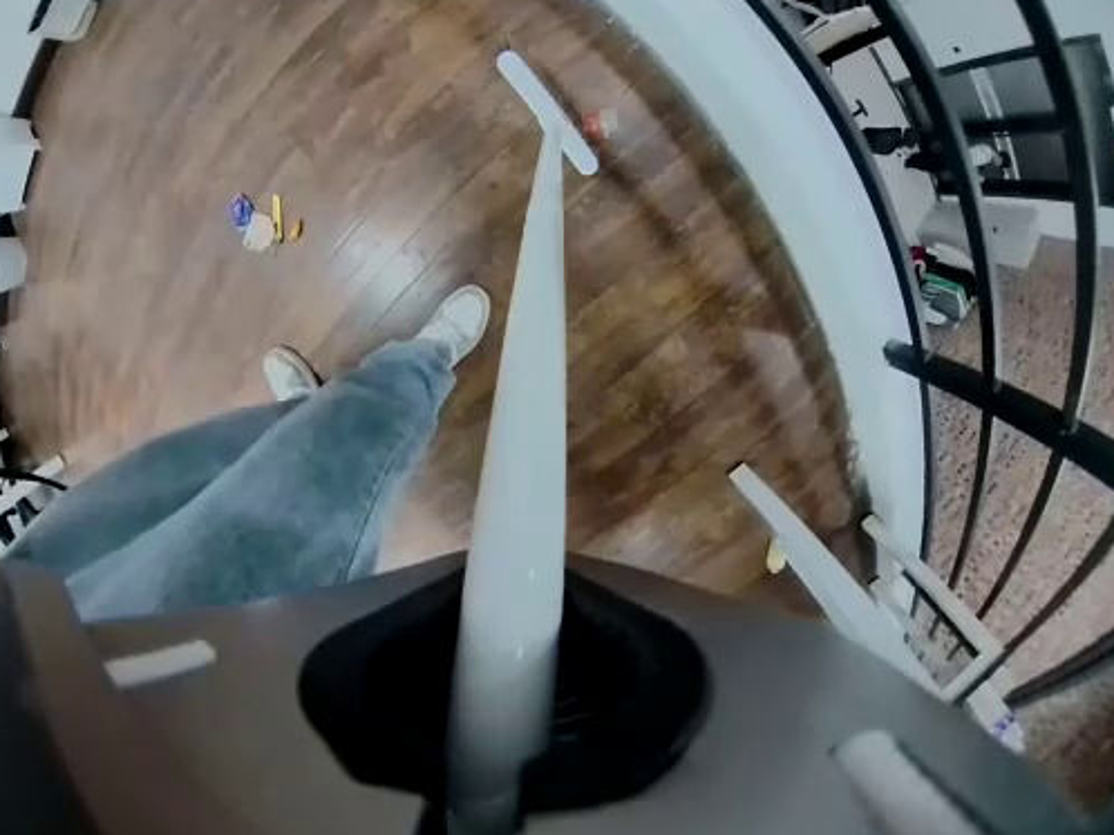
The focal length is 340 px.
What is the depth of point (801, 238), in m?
0.567
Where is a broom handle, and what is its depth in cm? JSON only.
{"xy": [531, 377], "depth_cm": 11.2}
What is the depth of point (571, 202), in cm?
59.1
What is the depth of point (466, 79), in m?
0.504
